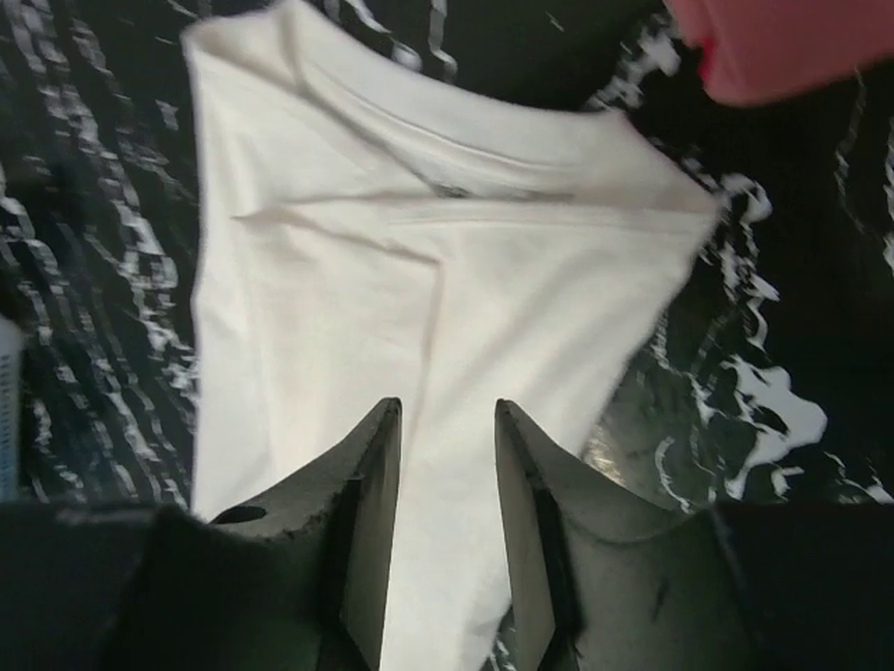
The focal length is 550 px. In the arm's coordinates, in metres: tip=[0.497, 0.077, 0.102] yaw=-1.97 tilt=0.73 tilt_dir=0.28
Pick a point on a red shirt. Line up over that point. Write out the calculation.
Red shirt: at (782, 49)
Where the gripper would land: (560, 325)
Error right in the picture ≈ 0.066 m
Error up in the picture ≈ 0.090 m
Picture right, in the arm's axes = (cos(yaw), sin(yaw)) = (cos(-1.97), sin(-1.97)) = (-0.389, -0.921)
Picture up, in the arm's axes = (-sin(yaw), cos(yaw)) = (0.921, -0.389)
Move = error right × picture right + error up × picture up = 0.066 × (-0.389, -0.921) + 0.090 × (0.921, -0.389) = (0.057, -0.096) m
Goal = tip + move = (0.497, 0.077) + (0.057, -0.096) = (0.554, -0.019) m
Distance to move = √(0.057² + (-0.096)²) = 0.112 m
Lined up before moving (within 0.02 m)? 0.112 ≥ 0.02, so no
